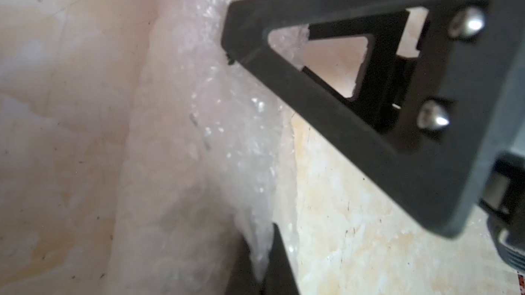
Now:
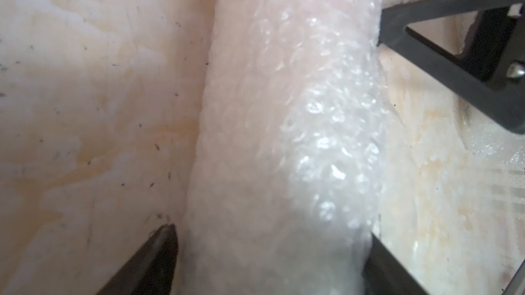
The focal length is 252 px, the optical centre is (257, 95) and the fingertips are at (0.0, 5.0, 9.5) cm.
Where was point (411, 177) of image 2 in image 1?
[379, 252]
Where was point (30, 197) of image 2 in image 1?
out of view
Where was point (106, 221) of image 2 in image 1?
out of view
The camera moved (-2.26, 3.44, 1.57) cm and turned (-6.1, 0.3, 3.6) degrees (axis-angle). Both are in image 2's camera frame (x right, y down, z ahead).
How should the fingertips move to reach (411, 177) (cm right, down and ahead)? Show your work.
In image 1: (379, 252)
Lens distortion: small, but non-square pixels can throw off triangulation
Estimated depth ≈ 23.4 cm
Right of the camera ≈ 14.4 cm
Down from the camera ≈ 7.1 cm
Offset = (right, down, depth) − fingertips = (14.4, 7.1, 23.4) − (0.0, 5.0, 9.5) = (14.4, 2.1, 13.9) cm
Between the fingers? no
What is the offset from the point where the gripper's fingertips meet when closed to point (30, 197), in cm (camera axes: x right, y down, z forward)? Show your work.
In image 1: out of view, so can't triangulate
Estimated depth ≈ 8.8 cm
Right of the camera ≈ -7.9 cm
Down from the camera ≈ 3.3 cm
Offset = (right, down, depth) − fingertips = (-7.9, 3.3, 8.8) − (0.0, 5.0, 9.5) = (-7.9, -1.7, -0.7) cm
Between the fingers? no
